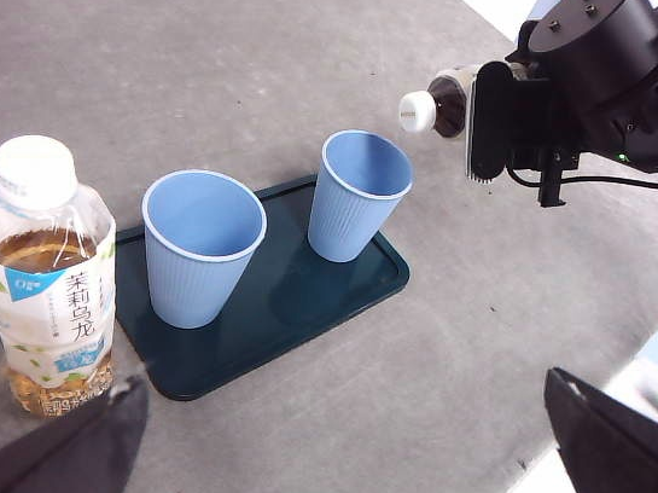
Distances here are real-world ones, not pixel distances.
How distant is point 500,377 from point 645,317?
25.1 centimetres

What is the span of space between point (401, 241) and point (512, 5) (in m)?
1.234

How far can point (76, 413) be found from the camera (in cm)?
10.4

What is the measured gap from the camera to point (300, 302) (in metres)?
0.509

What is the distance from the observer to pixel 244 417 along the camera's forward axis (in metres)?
0.427

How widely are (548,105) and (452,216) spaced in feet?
0.997

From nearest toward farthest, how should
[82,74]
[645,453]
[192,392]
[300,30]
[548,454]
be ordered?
1. [645,453]
2. [192,392]
3. [548,454]
4. [82,74]
5. [300,30]

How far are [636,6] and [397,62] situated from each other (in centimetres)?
57.7

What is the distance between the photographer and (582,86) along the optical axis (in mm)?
329

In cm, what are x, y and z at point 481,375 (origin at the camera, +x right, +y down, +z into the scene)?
(14.7, 12.4, 52.3)

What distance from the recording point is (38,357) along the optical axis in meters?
0.317

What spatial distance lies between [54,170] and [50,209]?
0.070 ft

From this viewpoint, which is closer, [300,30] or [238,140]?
[238,140]

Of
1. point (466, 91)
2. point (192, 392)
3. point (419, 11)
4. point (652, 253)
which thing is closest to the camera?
point (466, 91)

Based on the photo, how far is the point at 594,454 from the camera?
98 mm

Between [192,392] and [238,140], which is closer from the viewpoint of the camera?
[192,392]

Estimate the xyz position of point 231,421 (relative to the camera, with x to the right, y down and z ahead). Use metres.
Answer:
(-0.075, 0.134, 0.421)

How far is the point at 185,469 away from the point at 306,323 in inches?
6.28

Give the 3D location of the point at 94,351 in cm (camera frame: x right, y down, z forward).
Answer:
(-14.2, 6.4, 33.9)

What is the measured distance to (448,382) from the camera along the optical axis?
0.505 m

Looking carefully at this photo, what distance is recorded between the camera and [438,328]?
0.543 meters

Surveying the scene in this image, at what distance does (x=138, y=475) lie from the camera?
379mm

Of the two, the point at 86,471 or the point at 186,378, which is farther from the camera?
the point at 186,378
